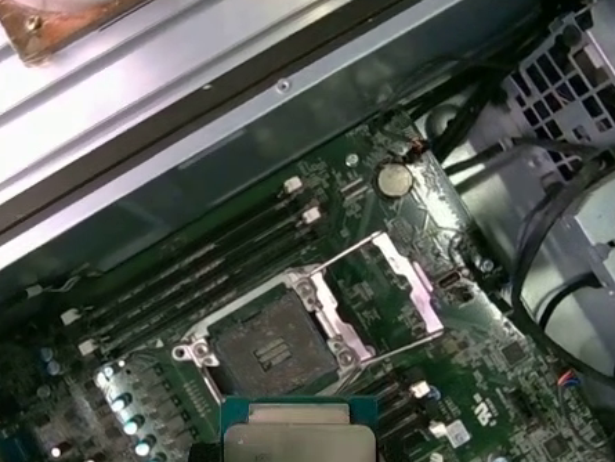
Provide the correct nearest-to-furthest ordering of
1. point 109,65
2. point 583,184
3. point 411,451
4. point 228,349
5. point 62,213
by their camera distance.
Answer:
point 62,213, point 583,184, point 411,451, point 228,349, point 109,65

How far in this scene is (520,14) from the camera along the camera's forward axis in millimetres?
317

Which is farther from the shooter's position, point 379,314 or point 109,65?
point 109,65

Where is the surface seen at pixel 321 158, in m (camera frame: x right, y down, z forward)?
(0.008, -0.043, 0.333)

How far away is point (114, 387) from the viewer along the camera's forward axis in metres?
0.310

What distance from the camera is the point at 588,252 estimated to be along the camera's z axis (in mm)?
259

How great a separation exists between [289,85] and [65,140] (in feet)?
0.731

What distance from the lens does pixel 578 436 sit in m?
0.315

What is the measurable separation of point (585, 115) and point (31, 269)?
0.287 meters

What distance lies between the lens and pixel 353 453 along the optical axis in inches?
5.86

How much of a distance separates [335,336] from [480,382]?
0.090m

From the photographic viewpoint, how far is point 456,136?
348 mm

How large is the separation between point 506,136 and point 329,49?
21.1 centimetres

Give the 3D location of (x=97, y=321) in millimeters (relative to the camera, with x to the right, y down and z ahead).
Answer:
(-123, 53, 311)

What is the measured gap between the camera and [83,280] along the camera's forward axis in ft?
1.028

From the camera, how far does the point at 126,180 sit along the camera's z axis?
0.175 metres

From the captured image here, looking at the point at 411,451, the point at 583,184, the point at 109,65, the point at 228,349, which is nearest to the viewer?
the point at 583,184

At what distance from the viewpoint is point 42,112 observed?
0.347 m

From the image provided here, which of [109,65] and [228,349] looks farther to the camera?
[109,65]

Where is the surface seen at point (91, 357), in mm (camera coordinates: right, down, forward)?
(-126, 74, 309)

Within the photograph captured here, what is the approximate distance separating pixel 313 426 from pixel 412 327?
0.184 metres

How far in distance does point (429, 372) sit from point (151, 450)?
16.8 centimetres

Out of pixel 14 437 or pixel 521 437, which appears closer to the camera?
pixel 14 437
